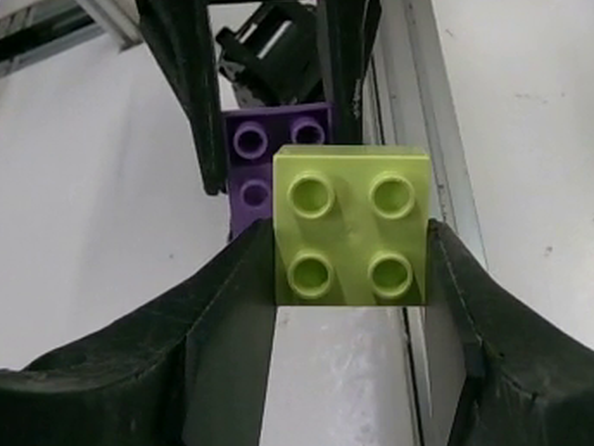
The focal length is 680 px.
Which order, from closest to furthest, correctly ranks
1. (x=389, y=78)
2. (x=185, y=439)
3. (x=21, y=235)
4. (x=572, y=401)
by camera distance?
(x=572, y=401) → (x=185, y=439) → (x=389, y=78) → (x=21, y=235)

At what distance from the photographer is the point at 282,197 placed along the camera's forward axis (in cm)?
13.9

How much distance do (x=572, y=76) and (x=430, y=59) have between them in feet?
0.448

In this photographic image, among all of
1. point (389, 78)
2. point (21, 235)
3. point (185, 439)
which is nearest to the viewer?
point (185, 439)

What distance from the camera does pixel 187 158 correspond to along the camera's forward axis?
68.8 centimetres

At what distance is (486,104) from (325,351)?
24.0 centimetres

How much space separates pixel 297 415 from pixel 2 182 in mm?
505

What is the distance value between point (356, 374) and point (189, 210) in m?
0.251

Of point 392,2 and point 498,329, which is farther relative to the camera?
point 392,2

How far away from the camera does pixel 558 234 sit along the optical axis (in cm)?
46.2

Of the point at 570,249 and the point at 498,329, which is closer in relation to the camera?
the point at 498,329

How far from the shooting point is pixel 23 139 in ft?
2.782

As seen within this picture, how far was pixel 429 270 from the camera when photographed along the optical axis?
0.132m

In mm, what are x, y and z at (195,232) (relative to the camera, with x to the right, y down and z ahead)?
(-90, 7, 631)

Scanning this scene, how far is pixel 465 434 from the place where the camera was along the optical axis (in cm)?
7.6

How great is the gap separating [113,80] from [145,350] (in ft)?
2.605

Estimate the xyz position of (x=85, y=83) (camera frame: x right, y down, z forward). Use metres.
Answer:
(-0.258, -0.172, 0.851)

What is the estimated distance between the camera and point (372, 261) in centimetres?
13.7

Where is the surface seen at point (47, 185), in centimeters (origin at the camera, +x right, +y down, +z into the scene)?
(-26.9, -4.2, 77.1)

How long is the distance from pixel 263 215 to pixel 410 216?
2.72 inches

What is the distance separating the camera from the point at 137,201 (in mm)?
689

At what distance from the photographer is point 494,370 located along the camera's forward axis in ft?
0.231
